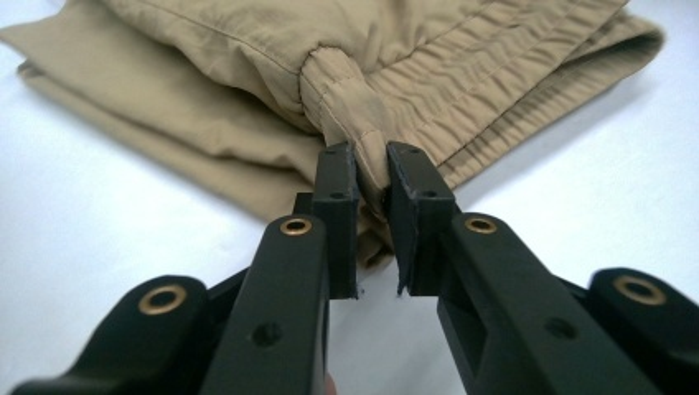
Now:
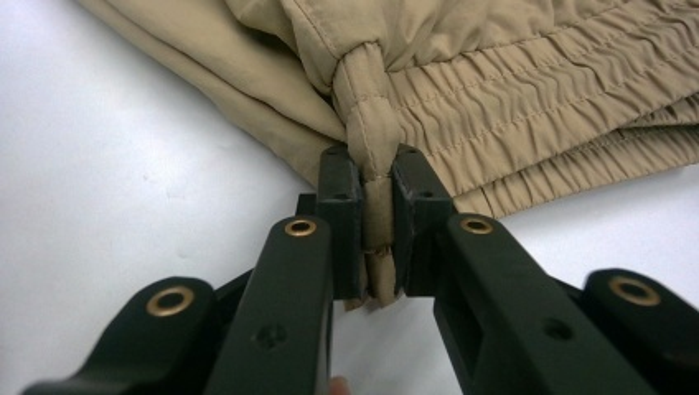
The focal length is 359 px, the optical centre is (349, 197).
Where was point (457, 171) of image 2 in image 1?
hidden
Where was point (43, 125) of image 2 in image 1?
[63, 239]
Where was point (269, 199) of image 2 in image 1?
hidden
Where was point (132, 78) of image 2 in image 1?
[142, 181]
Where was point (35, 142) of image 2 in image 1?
[55, 257]
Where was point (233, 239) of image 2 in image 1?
hidden
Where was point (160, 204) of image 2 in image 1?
hidden
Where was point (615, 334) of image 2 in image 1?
on the gripper
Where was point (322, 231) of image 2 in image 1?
on the gripper
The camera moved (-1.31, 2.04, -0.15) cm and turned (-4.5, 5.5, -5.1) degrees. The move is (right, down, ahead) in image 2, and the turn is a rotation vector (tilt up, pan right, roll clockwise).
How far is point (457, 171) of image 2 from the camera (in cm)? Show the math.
In image 1: hidden, so can't triangulate
Depth ≈ 13.0 cm
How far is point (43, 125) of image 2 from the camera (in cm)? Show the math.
In image 1: (63, 239)
Lens distortion: small
With the camera's turn undone = (63, 239) rotated by (4.5, -5.5, 5.1) degrees = (1, 184)
Parallax in y = 184 − 125 = 59 px
Pixels from centre = 184 − 197 = -13 px
Depth = (focal length × move down − pixels from centre × move ahead) / parallax = (359 × 2.04 − (-13) × (-0.15)) / 59 = (732.36 − 1.95) / 59 = 730.41 / 59 = 12.4 cm
